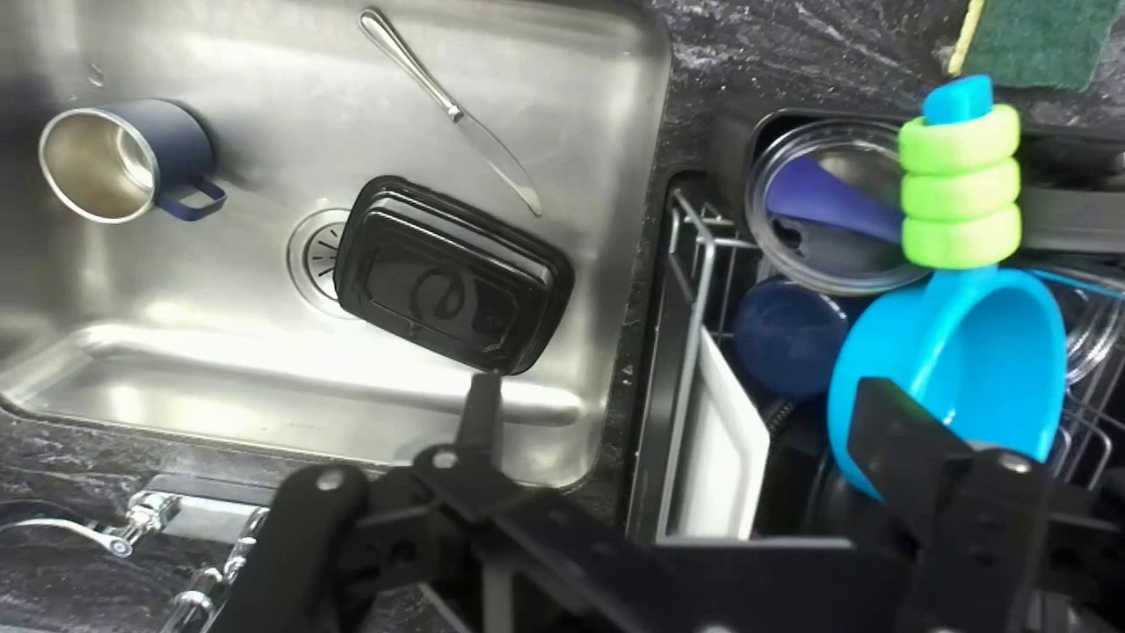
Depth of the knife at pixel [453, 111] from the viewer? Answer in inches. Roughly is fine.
I'd estimate 22 in.
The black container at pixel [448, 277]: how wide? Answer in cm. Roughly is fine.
That'd be about 14 cm.
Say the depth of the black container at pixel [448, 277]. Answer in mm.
It's 591 mm away.
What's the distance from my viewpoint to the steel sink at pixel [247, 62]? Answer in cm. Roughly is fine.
It's 56 cm away.
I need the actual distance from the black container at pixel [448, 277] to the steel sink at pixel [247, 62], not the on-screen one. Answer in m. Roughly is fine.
It comes to 0.25 m.
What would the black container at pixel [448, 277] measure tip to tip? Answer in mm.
Roughly 212 mm at its longest.
